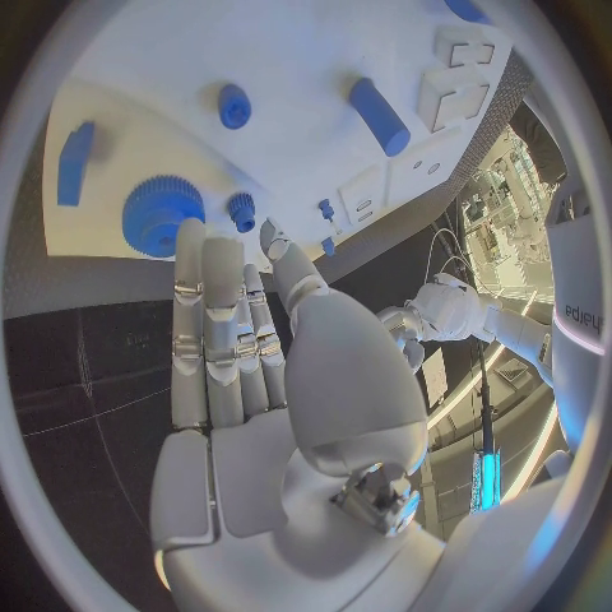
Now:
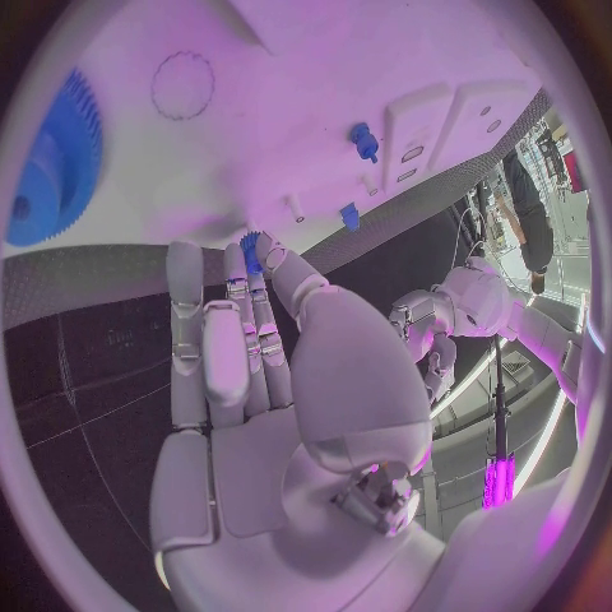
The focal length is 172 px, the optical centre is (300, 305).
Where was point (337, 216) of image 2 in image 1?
[318, 245]
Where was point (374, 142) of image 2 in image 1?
[331, 210]
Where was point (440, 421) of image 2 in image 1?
[439, 431]
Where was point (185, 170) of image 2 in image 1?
[233, 230]
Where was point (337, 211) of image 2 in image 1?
[318, 242]
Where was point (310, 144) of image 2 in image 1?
[295, 214]
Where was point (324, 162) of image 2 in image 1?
[304, 220]
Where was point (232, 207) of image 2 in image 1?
[252, 246]
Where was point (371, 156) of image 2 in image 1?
[329, 218]
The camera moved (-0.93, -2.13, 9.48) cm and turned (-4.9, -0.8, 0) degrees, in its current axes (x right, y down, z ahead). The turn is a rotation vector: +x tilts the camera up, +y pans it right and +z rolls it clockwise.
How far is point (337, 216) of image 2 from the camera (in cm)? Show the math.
Same point in image 1: (318, 245)
Lens distortion: too large to triangulate
Depth: about 21.3 cm
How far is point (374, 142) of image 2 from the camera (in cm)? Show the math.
Same point in image 1: (331, 210)
Lens distortion: too large to triangulate
Depth: about 8.6 cm
